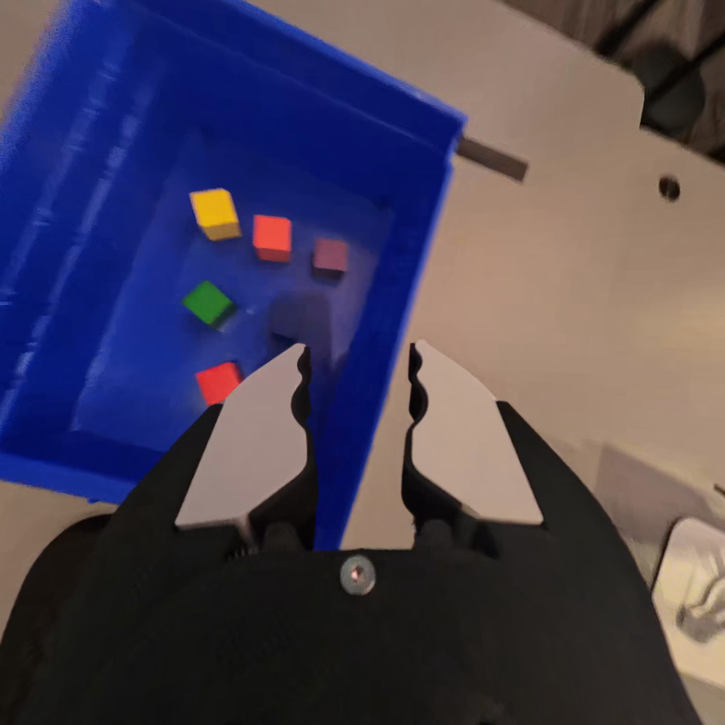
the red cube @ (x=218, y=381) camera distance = 221 millimetres
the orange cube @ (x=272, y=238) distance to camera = 235 millimetres
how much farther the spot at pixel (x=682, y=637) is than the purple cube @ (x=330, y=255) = 116 millimetres
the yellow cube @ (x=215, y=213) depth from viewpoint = 227 millimetres
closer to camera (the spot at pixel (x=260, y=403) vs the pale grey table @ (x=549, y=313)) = The spot at pixel (x=260, y=403)
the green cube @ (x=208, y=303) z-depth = 223 millimetres
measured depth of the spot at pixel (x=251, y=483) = 69 millimetres
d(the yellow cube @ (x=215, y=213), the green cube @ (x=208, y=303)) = 67 millimetres
